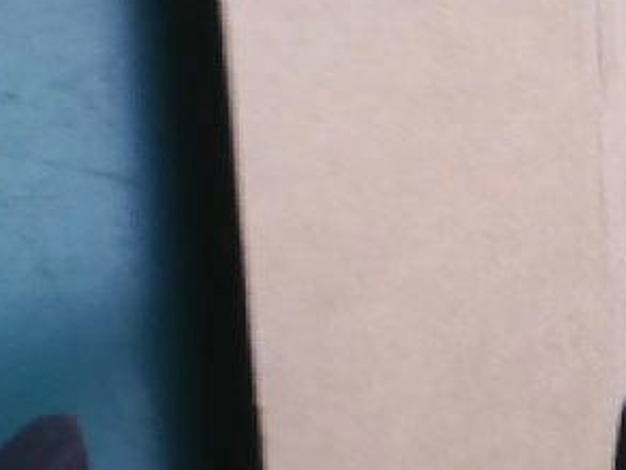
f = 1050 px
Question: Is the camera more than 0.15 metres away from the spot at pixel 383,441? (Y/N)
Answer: Y

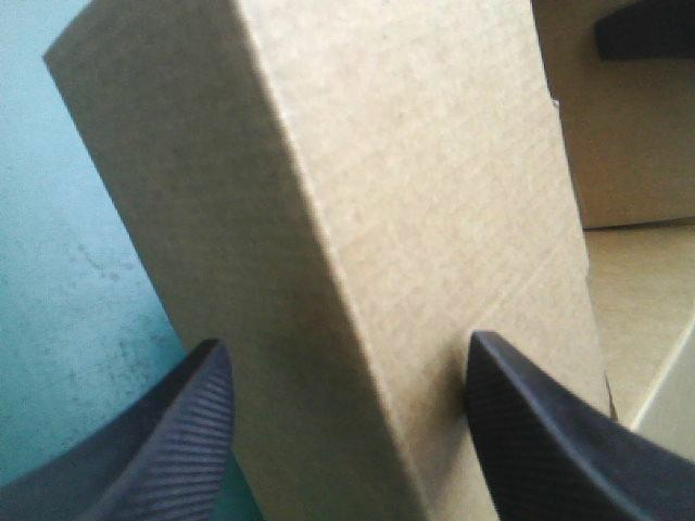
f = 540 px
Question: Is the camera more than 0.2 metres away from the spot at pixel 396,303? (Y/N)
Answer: N

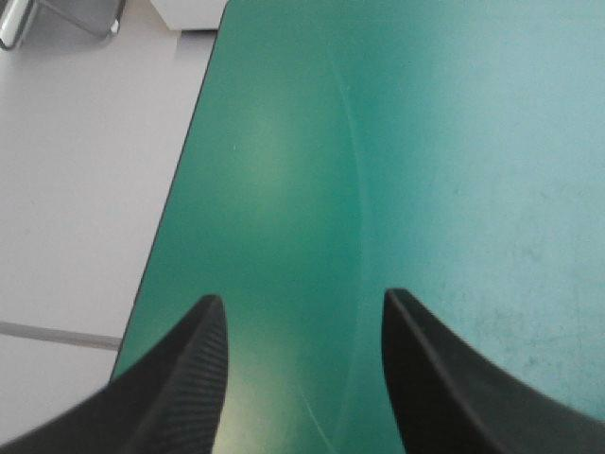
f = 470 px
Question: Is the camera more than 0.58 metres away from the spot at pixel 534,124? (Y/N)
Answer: N

